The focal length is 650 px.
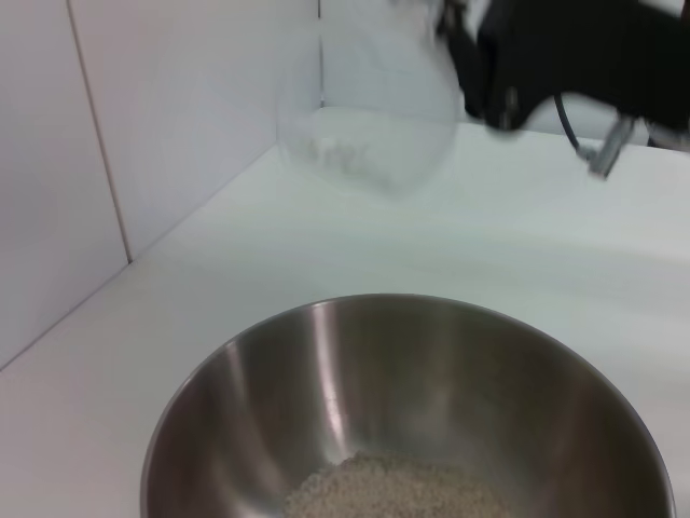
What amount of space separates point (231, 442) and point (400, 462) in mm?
103

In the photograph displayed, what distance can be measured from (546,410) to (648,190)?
384 mm

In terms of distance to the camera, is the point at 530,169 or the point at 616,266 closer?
the point at 616,266

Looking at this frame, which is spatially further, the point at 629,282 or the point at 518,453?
the point at 629,282

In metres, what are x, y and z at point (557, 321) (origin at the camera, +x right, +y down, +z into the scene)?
(0.163, 0.044, 0.488)

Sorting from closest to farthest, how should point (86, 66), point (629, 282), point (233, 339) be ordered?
1. point (233, 339)
2. point (86, 66)
3. point (629, 282)

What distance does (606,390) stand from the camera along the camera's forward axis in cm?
31.6

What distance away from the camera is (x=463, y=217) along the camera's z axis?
614mm

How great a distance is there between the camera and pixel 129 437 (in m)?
0.410

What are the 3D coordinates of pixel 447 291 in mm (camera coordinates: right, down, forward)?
(87, 24, 521)

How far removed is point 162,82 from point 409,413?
13.50 inches

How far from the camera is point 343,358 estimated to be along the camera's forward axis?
379mm

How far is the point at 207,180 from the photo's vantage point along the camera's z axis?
0.645 m

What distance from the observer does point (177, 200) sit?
60.6cm

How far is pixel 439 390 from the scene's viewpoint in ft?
1.251

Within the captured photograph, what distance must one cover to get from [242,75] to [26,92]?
26.7cm

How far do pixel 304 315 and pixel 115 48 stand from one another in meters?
0.267

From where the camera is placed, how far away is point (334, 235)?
0.595m

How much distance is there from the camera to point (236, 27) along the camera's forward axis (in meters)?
0.632

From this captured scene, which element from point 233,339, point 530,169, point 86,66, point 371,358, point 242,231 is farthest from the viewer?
point 530,169

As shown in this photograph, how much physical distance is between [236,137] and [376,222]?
180mm

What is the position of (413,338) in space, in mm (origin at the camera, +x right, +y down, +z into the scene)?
(44, 44, 380)

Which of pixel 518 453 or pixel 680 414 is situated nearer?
pixel 518 453
